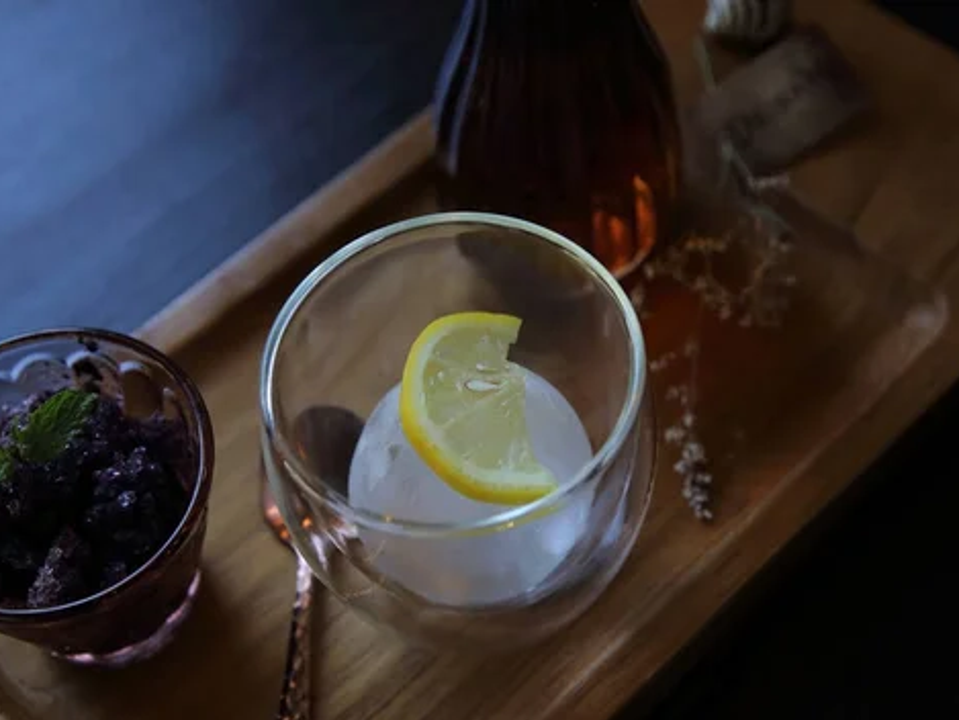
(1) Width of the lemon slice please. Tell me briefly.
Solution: I'd put it at 3 cm.
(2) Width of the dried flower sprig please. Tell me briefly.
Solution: I'd put it at 4 cm.
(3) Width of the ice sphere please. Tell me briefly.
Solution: I'd put it at 5 cm.
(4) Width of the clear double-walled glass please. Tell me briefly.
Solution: I'd put it at 9 cm.
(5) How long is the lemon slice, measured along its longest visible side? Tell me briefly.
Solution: 4 cm, roughly.
